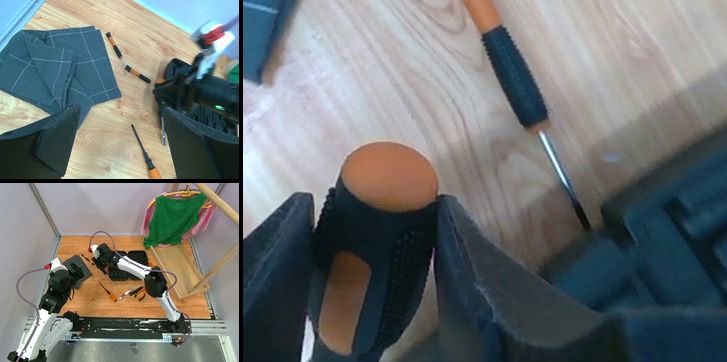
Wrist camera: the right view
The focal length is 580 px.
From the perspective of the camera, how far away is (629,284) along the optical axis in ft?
0.79

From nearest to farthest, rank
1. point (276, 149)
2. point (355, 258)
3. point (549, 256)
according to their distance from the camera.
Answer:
1. point (355, 258)
2. point (276, 149)
3. point (549, 256)

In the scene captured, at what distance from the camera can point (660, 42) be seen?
0.26 m

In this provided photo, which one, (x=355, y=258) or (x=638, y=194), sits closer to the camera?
(x=355, y=258)

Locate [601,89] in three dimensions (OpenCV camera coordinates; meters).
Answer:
(0.049, -0.039, 0.254)

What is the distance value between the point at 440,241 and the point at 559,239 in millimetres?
139

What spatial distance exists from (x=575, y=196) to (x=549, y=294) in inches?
6.70

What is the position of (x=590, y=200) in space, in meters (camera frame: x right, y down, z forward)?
(0.044, 0.008, 0.259)

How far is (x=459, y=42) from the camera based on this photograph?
0.24m

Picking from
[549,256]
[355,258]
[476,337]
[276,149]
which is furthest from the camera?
[549,256]

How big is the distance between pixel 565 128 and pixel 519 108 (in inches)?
0.99

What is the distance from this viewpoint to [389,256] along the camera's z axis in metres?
0.13

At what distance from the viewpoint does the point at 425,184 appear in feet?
0.43

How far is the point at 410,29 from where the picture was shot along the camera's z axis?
23.9 centimetres

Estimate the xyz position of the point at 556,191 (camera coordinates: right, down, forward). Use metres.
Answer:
(0.030, 0.004, 0.256)

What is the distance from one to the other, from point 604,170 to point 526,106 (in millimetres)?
46

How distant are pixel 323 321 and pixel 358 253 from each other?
0.02m

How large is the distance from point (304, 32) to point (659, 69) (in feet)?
0.50

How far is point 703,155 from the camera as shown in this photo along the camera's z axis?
0.24m

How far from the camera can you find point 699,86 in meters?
0.26

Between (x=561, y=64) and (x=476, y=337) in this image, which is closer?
(x=476, y=337)

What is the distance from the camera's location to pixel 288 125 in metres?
0.23

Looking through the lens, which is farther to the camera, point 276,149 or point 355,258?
point 276,149
